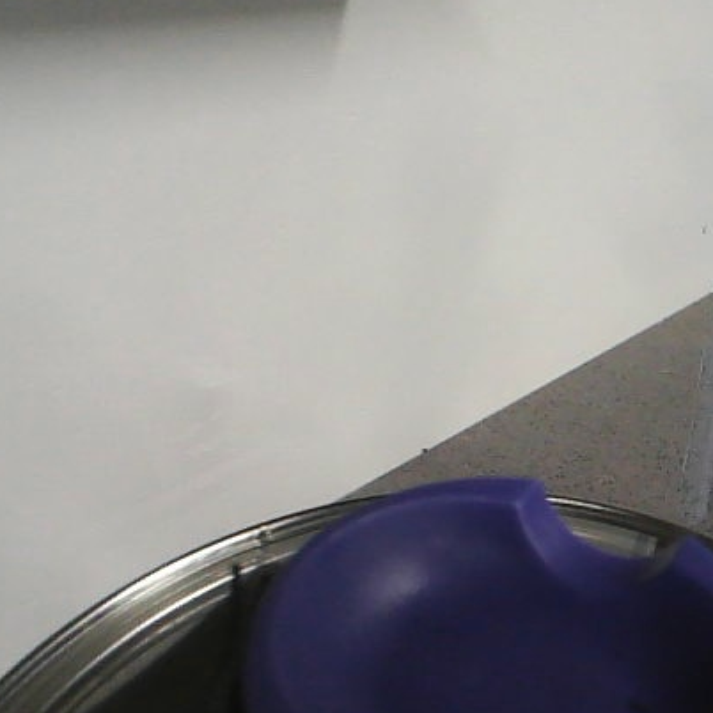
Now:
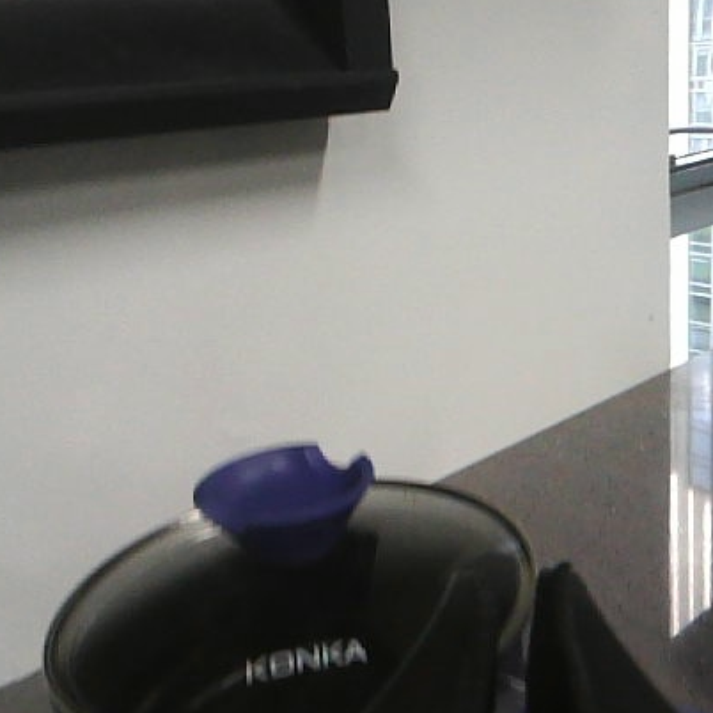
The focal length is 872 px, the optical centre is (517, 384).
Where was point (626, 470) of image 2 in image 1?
[692, 429]
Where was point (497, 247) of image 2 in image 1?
[556, 130]
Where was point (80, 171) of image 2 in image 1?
out of view
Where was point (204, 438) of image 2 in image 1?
[166, 388]
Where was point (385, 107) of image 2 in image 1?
out of view
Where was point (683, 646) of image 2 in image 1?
out of view
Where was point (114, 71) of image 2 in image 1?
out of view
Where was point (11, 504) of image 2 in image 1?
out of view
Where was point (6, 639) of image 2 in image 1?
out of view
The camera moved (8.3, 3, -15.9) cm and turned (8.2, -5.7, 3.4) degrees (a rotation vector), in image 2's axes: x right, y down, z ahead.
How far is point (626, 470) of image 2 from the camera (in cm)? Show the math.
Same point in image 1: (692, 429)
Lens distortion: small
Without the rotation = (692, 429) rotated by (-8.2, 5.7, -3.4) degrees = (795, 545)
Shift in x = 795 - 626 = 169 px
Pixels from centre = 795 - 517 = 278 px
Depth = (focal length * move right - pixels from centre * move ahead) / shift = (872 * 8.3 - 278 * (-15.9)) / 169 = (7237.6 - (-4420.2)) / 169 = 11657.8 / 169 = 69.0 cm
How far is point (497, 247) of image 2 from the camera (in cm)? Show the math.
Same point in image 1: (556, 130)
Lens distortion: small
Without the rotation = (556, 130) rotated by (-8.2, 5.7, -3.4) degrees = (630, 255)
Shift in x = 630 - 497 = 133 px
Pixels from centre = 630 - 517 = 113 px
Depth = (focal length * move right - pixels from centre * move ahead) / shift = (872 * 8.3 - 113 * (-15.9)) / 133 = (7237.6 - (-1796.7)) / 133 = 9034.3 / 133 = 67.9 cm
